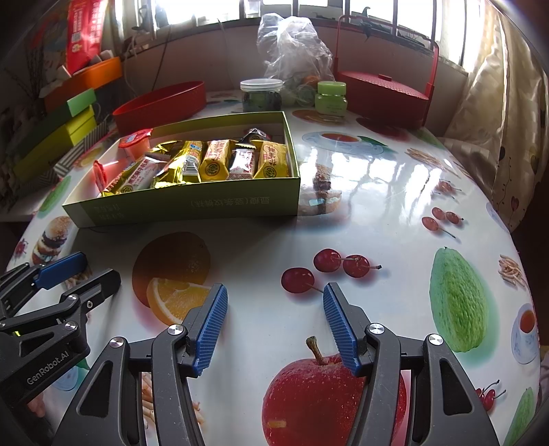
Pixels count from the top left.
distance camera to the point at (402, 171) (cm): 21
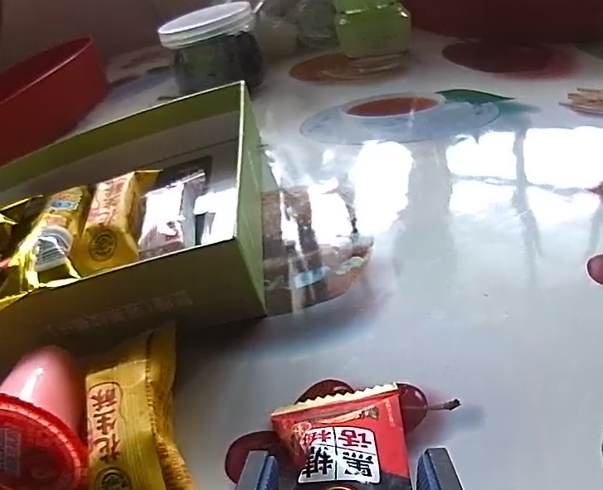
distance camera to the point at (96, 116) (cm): 42
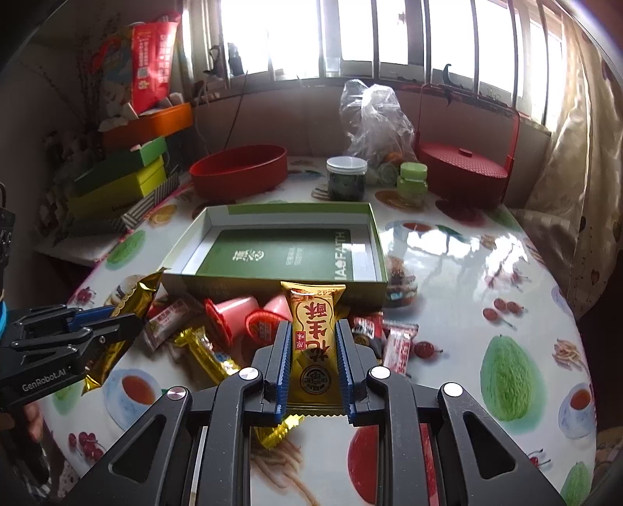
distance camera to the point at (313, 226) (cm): 33
